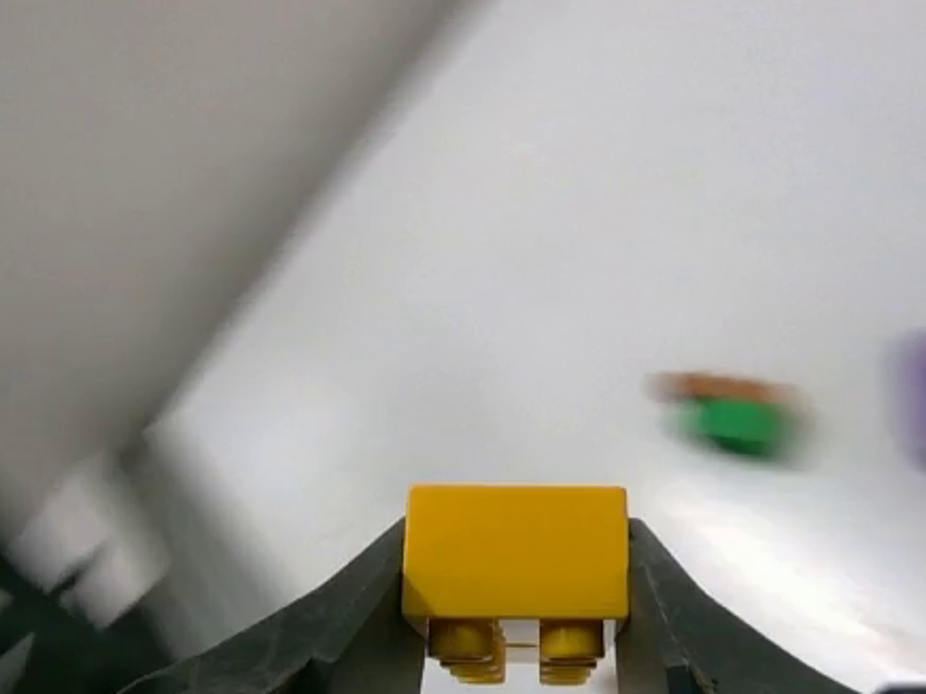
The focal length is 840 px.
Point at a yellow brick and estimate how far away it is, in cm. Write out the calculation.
Pixel: (489, 552)
Endpoints: (404, 554), (627, 554)
Size in the image = 627 - 404 = 223 px
Physical size ≈ 3.2 cm
Distance = focal length · physical size / size in the image = 840 · 3.2 / 223 = 12.1 cm
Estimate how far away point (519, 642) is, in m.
0.134
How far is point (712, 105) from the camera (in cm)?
53.5
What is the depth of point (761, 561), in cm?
40.8
